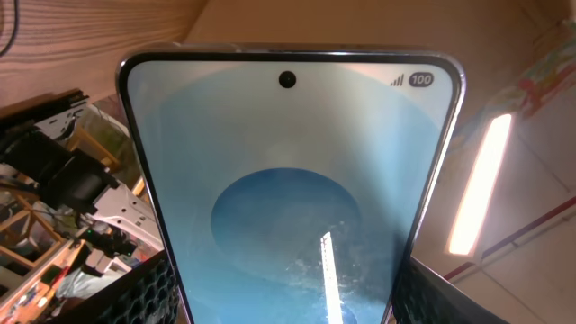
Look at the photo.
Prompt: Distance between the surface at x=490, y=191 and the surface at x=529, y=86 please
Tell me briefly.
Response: ~0.6 m

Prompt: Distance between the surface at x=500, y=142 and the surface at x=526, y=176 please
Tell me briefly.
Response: ~0.4 m

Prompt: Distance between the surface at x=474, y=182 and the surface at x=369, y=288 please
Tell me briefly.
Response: ~1.9 m

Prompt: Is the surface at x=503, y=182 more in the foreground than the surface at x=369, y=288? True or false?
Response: false

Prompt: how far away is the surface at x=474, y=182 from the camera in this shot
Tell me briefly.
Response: About 1.7 m from the camera.

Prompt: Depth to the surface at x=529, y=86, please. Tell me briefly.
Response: Estimated at 1.7 m.

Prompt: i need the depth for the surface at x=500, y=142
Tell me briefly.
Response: It's roughly 1.6 m from the lens.

